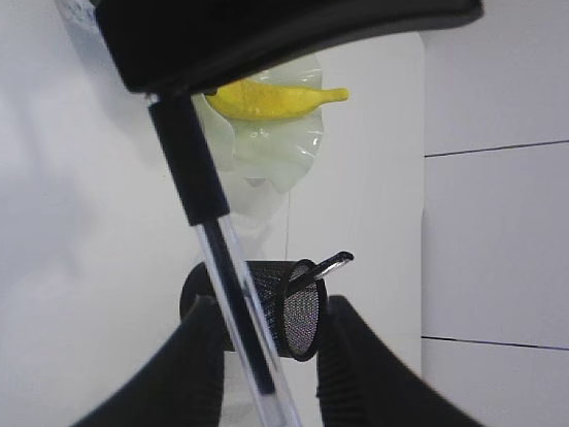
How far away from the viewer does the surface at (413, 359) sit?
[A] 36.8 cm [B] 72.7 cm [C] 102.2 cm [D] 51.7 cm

[C] 102.2 cm

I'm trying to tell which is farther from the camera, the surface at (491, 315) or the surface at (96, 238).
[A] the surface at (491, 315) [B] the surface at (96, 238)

[A] the surface at (491, 315)

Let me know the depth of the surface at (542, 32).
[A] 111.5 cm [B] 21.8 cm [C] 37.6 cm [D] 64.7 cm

[A] 111.5 cm

